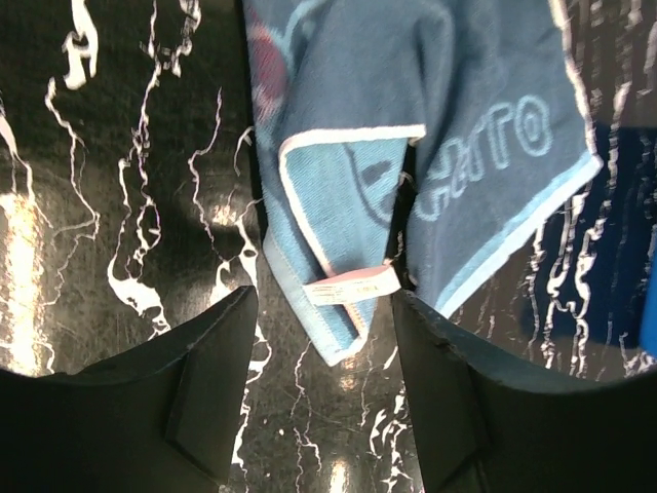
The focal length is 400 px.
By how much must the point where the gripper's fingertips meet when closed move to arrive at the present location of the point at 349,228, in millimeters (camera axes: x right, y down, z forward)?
(14, -32, 94)

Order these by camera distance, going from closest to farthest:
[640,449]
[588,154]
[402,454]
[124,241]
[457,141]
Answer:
[640,449] → [124,241] → [457,141] → [402,454] → [588,154]

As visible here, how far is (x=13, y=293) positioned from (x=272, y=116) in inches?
6.07

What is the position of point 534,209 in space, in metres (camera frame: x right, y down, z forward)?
(0.166, -0.034, 0.324)

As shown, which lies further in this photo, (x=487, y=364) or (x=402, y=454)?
(x=402, y=454)

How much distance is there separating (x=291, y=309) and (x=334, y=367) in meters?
0.054

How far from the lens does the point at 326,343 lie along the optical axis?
0.852 ft

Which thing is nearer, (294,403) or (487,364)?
(487,364)

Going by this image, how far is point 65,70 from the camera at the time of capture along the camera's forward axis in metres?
0.183

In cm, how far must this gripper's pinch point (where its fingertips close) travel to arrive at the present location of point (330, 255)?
9.2

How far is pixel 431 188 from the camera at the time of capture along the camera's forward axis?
254mm

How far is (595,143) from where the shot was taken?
0.363m

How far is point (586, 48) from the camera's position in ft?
1.113

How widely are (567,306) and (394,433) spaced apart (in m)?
0.210

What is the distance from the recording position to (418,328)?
112 millimetres

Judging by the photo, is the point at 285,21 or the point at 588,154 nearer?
the point at 285,21

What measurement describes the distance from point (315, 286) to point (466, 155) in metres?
0.140

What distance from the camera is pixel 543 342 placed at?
0.370m

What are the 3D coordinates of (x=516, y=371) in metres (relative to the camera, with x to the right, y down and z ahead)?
(0.038, 0.024, 0.080)

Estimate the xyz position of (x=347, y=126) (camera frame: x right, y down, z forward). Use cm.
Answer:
(1.0, -7.0, 22.7)

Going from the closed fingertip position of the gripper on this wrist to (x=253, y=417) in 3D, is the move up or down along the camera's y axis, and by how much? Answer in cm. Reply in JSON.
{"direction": "down", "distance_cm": 8.6}

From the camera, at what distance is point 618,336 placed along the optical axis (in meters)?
0.428

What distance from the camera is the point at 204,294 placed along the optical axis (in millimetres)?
226

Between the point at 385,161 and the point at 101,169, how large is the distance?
0.520 ft

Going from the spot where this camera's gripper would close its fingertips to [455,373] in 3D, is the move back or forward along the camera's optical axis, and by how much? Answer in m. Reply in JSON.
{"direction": "back", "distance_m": 0.069}

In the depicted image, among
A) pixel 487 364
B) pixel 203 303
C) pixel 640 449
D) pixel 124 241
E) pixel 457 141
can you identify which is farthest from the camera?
pixel 457 141

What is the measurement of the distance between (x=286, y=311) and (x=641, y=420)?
22.2 centimetres
